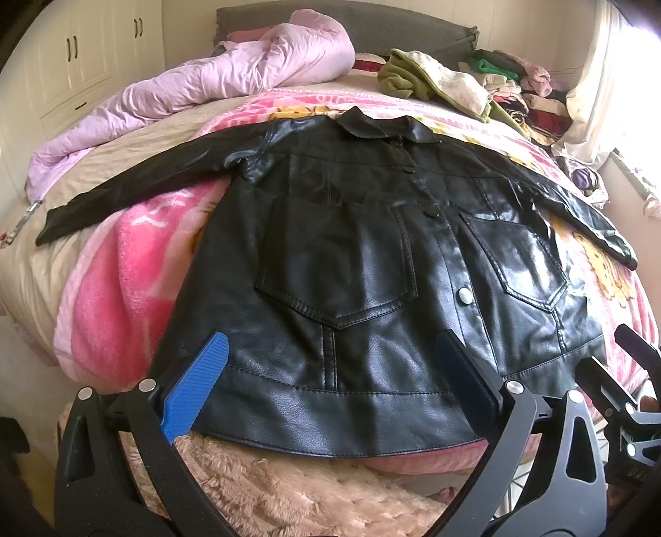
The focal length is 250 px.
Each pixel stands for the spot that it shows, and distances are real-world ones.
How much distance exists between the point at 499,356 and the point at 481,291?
6.4cm

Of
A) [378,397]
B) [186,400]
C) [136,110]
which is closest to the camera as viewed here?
[186,400]

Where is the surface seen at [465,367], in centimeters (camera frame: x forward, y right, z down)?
(8.0, 5.1, 3.9)

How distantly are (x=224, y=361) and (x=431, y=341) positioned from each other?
5.65 inches

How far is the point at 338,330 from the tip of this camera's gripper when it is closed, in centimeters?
4.3

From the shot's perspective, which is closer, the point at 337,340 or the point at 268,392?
the point at 268,392

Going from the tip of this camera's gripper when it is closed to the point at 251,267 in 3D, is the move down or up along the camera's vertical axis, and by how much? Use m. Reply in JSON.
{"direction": "up", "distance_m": 0.032}

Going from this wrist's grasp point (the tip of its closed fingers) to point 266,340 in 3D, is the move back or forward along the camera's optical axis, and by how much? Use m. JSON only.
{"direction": "forward", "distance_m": 0.026}

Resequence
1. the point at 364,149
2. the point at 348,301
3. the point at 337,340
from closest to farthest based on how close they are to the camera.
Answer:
the point at 337,340 < the point at 348,301 < the point at 364,149

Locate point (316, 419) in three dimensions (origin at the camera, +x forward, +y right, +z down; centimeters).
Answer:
(12.7, -0.8, 9.0)

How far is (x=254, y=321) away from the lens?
0.164 metres

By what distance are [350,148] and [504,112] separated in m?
1.058

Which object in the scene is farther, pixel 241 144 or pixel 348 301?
pixel 241 144

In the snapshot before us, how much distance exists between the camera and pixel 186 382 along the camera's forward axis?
2.80 inches

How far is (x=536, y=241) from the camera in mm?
264

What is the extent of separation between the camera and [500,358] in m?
0.166

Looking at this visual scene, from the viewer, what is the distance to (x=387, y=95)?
83.7 centimetres

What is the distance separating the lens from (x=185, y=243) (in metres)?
0.220

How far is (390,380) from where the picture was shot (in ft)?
0.501

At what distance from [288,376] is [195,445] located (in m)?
0.071

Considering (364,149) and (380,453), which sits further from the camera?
(364,149)

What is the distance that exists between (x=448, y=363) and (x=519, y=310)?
0.164 metres

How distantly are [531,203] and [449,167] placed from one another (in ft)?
0.510

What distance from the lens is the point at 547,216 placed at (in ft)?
1.100

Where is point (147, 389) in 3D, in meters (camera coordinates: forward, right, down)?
(0.061, -0.061, 0.042)

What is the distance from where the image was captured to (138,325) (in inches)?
6.32

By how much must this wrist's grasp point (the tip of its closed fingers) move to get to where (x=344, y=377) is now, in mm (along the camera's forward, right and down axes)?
(20, 10, 37)
